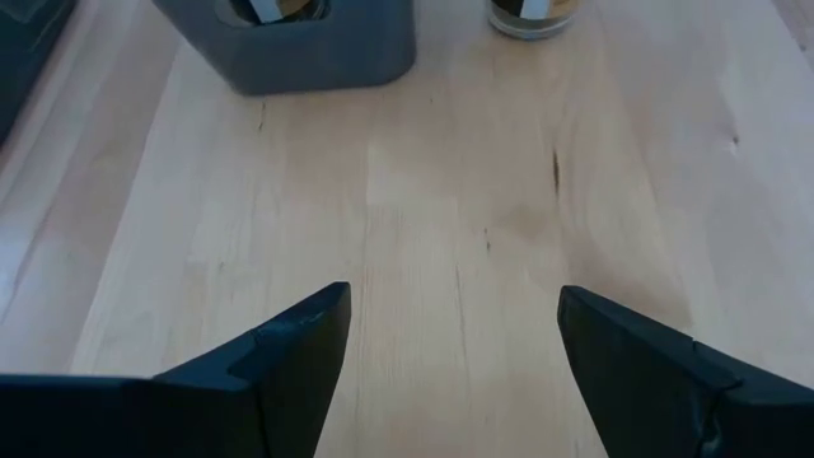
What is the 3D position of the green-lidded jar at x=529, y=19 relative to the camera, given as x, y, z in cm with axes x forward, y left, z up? (22.9, -6.7, 12.0)
